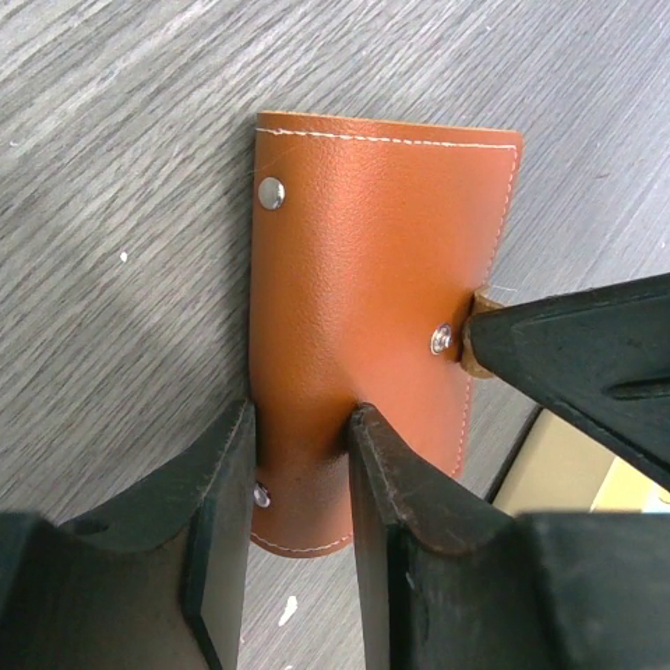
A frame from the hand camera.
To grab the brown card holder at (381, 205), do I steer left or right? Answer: right
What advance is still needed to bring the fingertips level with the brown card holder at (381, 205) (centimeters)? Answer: 2.0
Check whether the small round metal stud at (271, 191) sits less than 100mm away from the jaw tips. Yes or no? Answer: yes
